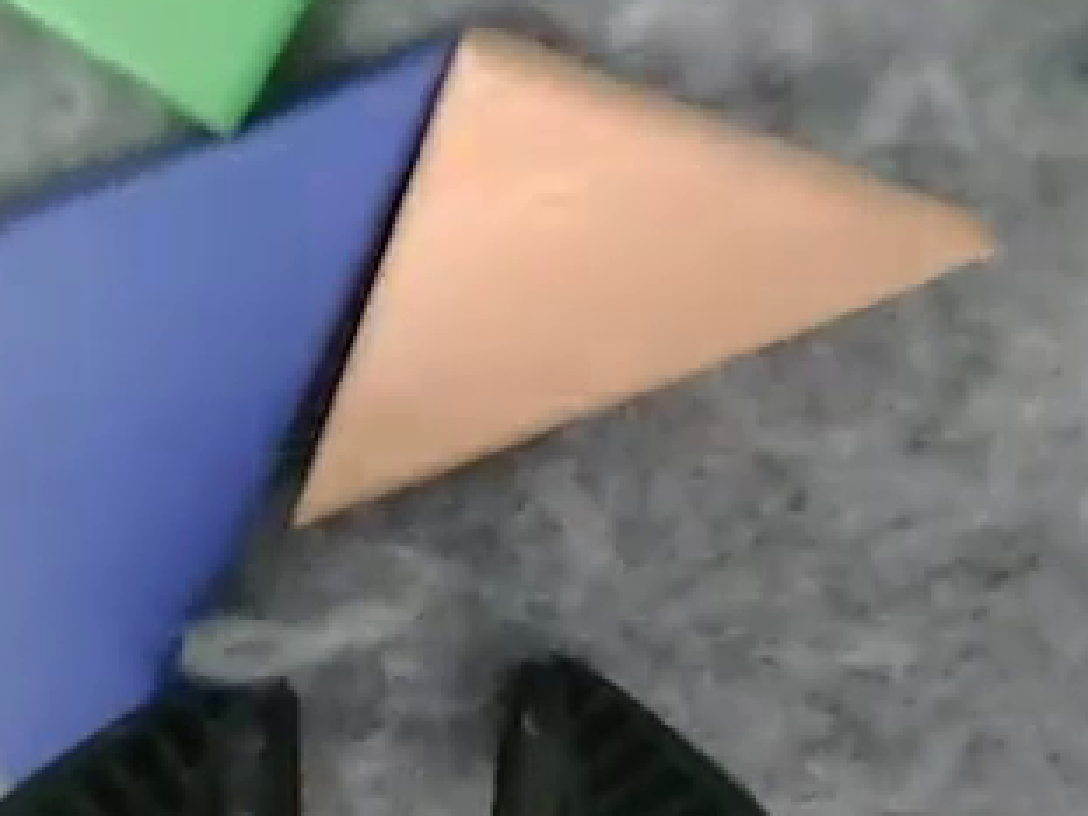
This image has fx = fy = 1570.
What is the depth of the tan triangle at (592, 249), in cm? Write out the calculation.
Actual size ~ 2.6 cm
Edges: (510, 35), (648, 391)
Size in the image = sqrt((648 - 510)**2 + (391 - 35)**2) = 382 px
Depth = focal length * actual size / size in the image = 1570 * 2.6 / 382 = 10.7 cm
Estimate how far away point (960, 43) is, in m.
0.111
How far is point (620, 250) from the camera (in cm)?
10.8
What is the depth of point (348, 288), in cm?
11.0
